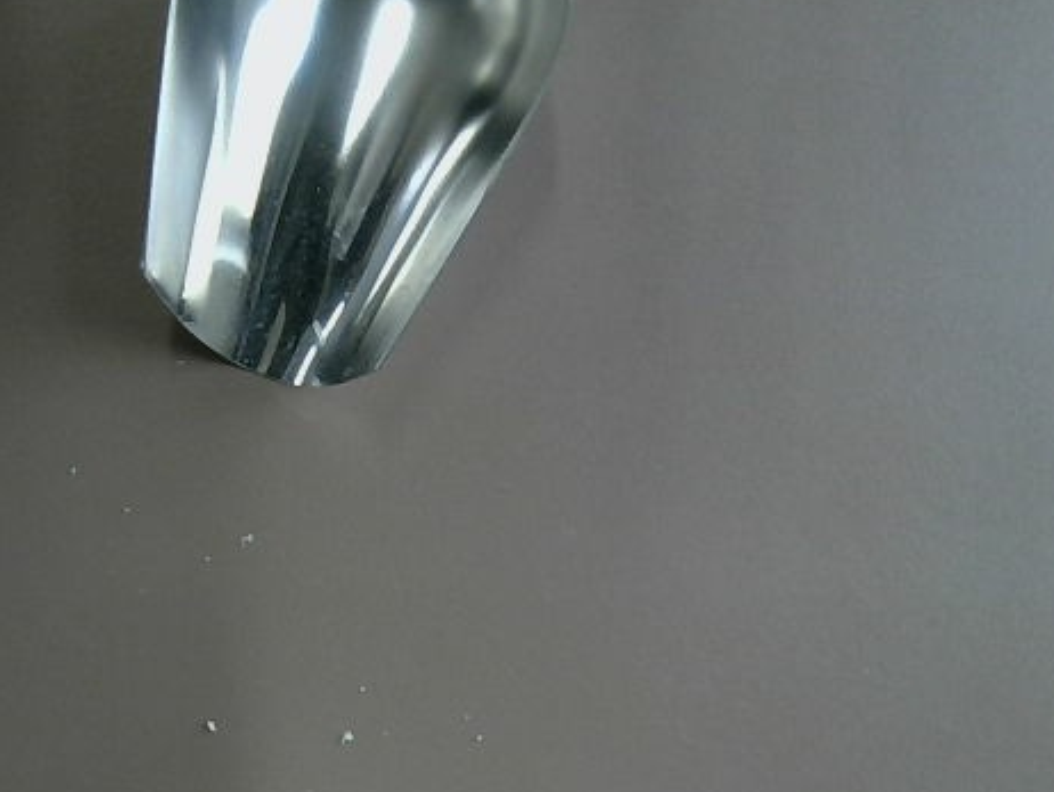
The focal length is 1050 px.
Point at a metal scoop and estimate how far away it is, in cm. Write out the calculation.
Pixel: (297, 261)
Edge pixels: (156, 157), (485, 191)
Span in the image = sqrt((485 - 156)^2 + (191 - 157)^2) = 331 px
Actual span: about 8.6 cm
Depth = focal length * actual span / span in the image = 1050 * 8.6 / 331 = 27.3 cm
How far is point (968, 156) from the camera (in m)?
0.301
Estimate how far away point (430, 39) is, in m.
0.271
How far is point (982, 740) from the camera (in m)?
0.309
